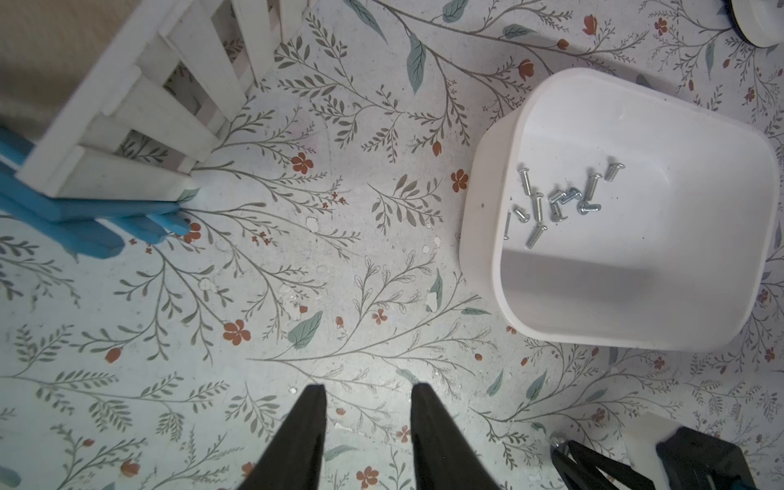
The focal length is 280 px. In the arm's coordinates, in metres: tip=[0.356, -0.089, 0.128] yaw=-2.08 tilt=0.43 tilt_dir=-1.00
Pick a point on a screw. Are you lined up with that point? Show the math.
Screw: at (584, 206)
Going straight down, the gripper lands at: (341, 298)
Offset right in the picture ≈ 0.217 m
Offset up in the picture ≈ 0.067 m
Picture right, in the arm's axes = (cos(yaw), sin(yaw)) = (cos(-2.08), sin(-2.08)) = (-0.487, -0.873)
Picture up, in the arm's axes = (-sin(yaw), cos(yaw)) = (0.873, -0.487)
Move = offset right * picture right + offset up * picture up = 0.217 * (-0.487, -0.873) + 0.067 * (0.873, -0.487) = (-0.047, -0.222) m
Target = tip + move = (0.356, -0.089) + (-0.047, -0.222) = (0.309, -0.311) m
Distance to move = sqrt((-0.047)^2 + (-0.222)^2) = 0.227 m
Lined up (within 0.02 m)? 0.227 >= 0.02, so no
